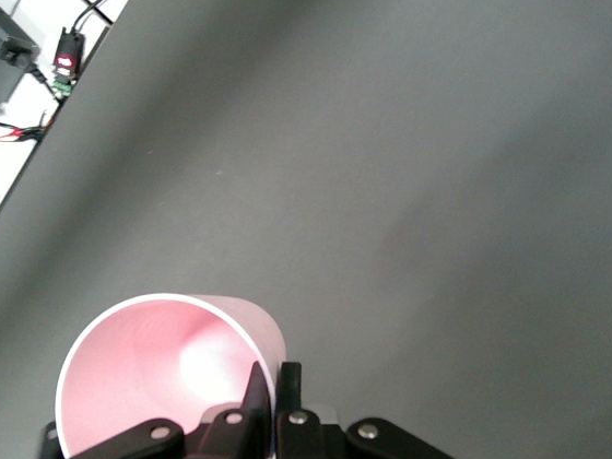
Is the cup at (156,374) more than 20 inches from where the picture was taken?
no

Depth estimate for the surface at (516,201), please. I need it in inches. Round it. Answer in a sentence.
I'd estimate 21 inches.

Of the surface at (187,354) and the surface at (19,220), which one is farther from the camera? Answer in a sentence.
The more distant is the surface at (19,220).

Tell me the distance between the camera and the surface at (27,208). I need it in inches. Round it. Answer in a sentence.
I'd estimate 25 inches.

Along the viewing direction, how far away is the surface at (284,174), in inches? Round it. Tell me briefly.
Approximately 22 inches.

The surface at (336,10) — depth, in inches? Round it. Tell me briefly.
Close to 21 inches.

